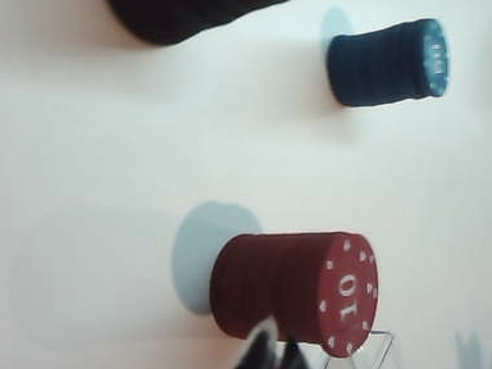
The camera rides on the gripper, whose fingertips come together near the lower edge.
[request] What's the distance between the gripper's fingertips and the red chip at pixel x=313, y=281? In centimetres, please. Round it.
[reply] Approx. 10 centimeters.
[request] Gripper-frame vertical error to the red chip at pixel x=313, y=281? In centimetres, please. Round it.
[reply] Down by 6 centimeters.
